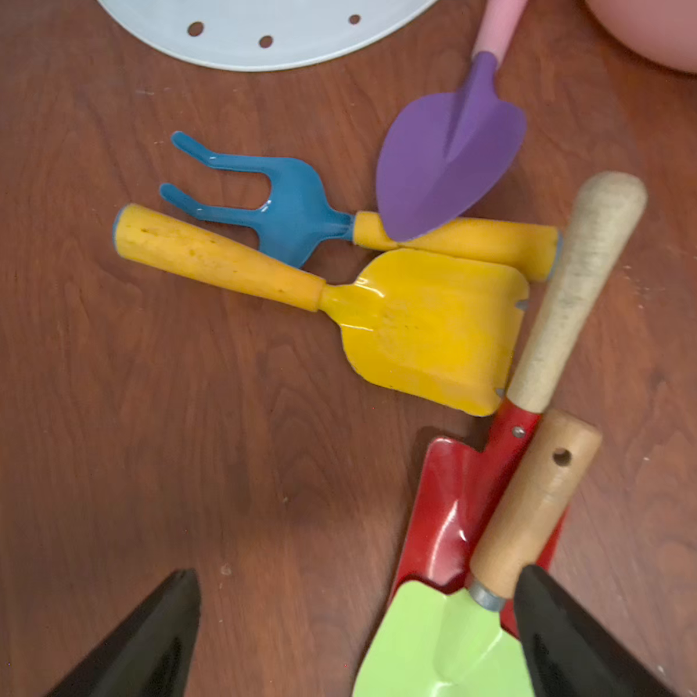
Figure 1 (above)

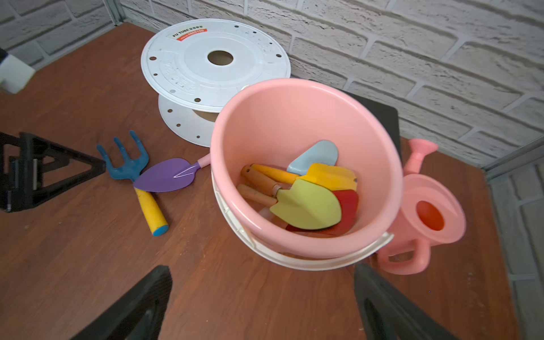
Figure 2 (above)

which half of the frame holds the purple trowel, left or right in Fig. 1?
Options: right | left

right

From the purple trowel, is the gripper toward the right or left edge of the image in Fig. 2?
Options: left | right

right

